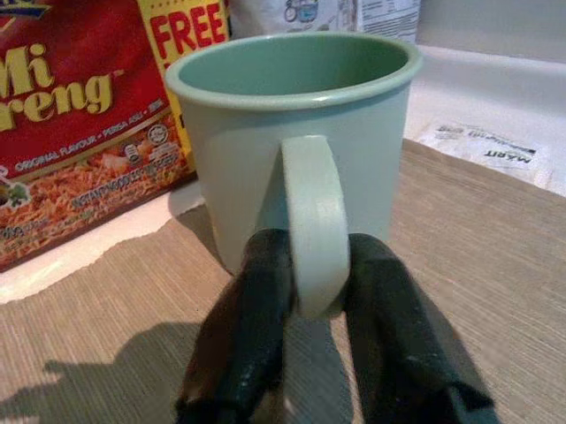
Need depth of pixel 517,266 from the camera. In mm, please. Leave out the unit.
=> 148
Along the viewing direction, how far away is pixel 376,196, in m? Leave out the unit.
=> 0.132
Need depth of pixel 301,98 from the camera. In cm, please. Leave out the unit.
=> 9.2
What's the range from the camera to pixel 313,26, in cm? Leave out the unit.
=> 20.9
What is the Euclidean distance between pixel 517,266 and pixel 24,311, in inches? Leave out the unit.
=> 8.0
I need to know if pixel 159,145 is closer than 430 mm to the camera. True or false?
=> True.
